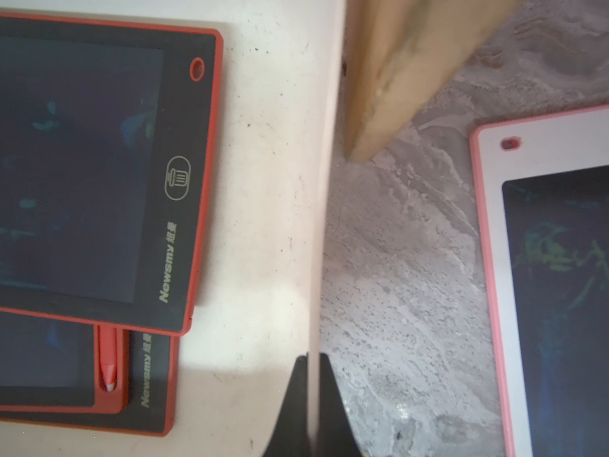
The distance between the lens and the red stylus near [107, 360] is 13.4 cm.
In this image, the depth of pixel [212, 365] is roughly 13.8 cm.
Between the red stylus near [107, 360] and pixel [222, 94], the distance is 14.1 cm.
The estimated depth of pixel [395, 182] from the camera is 14.1 cm.
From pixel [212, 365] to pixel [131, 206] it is 8.7 cm.
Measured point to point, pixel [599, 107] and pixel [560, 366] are 13.0 cm apart.
